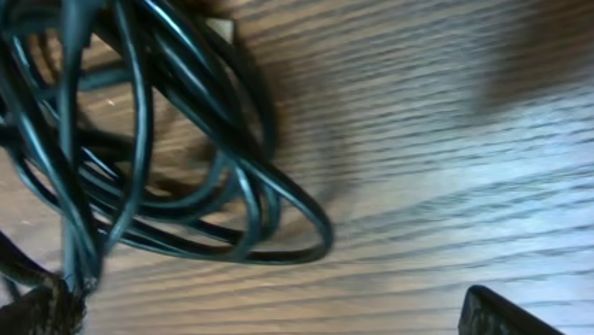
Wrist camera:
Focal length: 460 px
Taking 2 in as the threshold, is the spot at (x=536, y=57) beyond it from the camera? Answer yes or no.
Yes
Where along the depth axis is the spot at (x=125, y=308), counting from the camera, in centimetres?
24 cm
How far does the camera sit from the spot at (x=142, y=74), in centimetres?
11 cm
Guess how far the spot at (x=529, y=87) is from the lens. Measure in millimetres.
109 mm
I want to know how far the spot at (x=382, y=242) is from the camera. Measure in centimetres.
15 cm
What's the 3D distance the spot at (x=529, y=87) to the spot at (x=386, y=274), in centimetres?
8 cm
